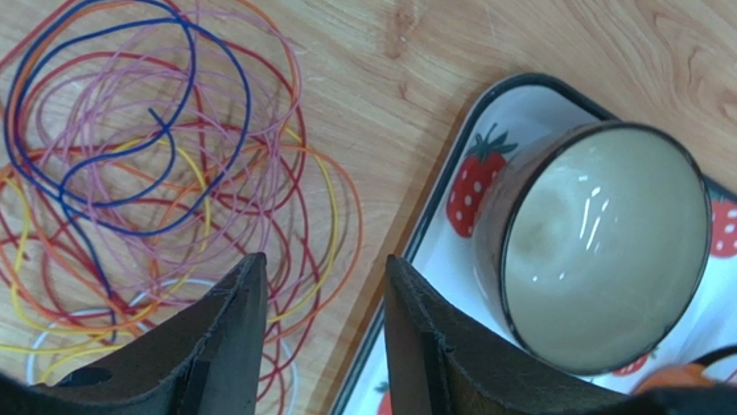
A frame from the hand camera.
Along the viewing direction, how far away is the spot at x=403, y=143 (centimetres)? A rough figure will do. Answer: It's 31 cm away.
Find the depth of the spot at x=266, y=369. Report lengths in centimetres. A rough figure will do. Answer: 30 cm from the camera.
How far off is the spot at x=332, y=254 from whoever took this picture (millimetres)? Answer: I'd say 303 mm.
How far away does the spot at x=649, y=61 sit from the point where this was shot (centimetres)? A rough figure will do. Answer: Estimated at 36 cm.
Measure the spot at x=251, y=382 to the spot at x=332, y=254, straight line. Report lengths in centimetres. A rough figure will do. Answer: The distance is about 19 cm.
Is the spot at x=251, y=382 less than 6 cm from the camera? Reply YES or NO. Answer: NO
